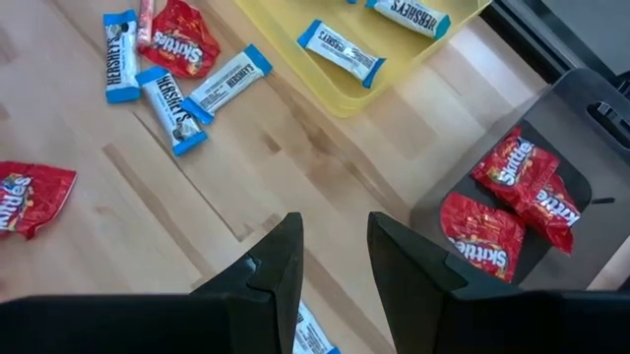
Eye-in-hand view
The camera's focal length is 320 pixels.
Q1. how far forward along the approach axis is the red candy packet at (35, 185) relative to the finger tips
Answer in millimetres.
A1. 165mm

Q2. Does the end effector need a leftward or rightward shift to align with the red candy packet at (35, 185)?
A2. left

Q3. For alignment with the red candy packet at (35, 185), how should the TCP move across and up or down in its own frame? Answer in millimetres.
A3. 257mm to the left, then 53mm down

